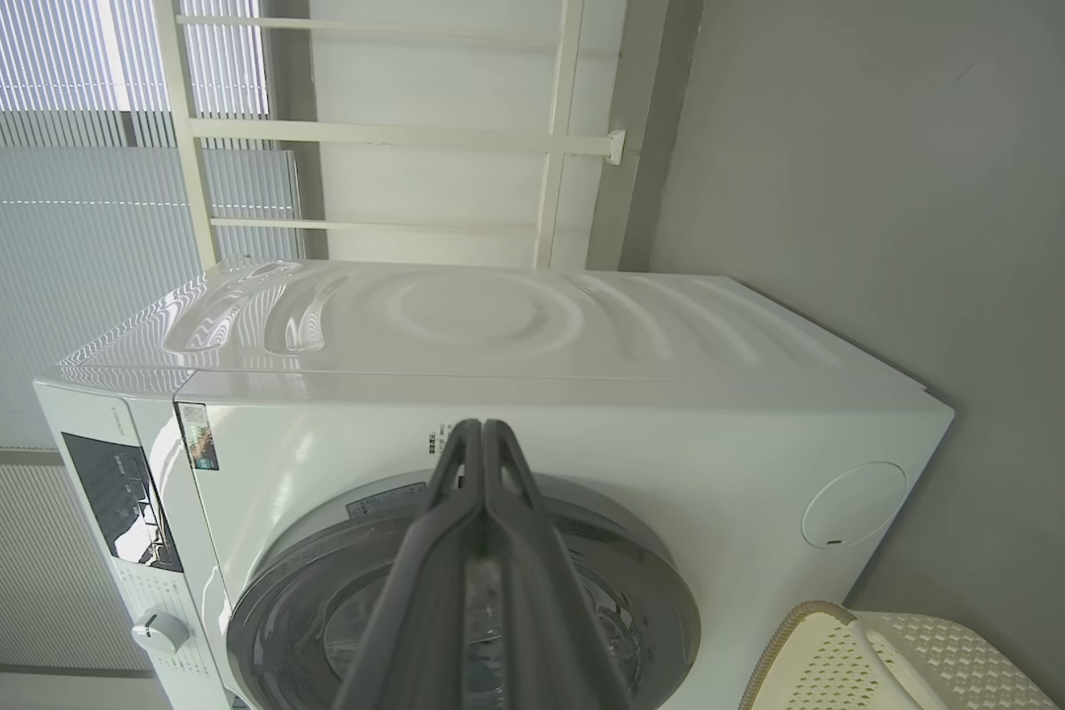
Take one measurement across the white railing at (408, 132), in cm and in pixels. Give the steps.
Actual size ≈ 90.4 cm
Endpoints: (176, 134), (623, 132)
Apparent size = √((623 - 176)² + (134 - 132)²) = 447 px
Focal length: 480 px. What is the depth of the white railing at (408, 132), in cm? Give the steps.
Depth = focal length · actual size / apparent size = 480 · 90.4 / 447 = 97.1 cm
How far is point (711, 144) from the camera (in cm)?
80.6
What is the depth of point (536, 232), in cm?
109.0
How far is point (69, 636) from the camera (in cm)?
159.9
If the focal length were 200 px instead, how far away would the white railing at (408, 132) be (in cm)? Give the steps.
Depth = focal length · actual size / apparent size = 200 · 90.4 / 447 = 40.4 cm
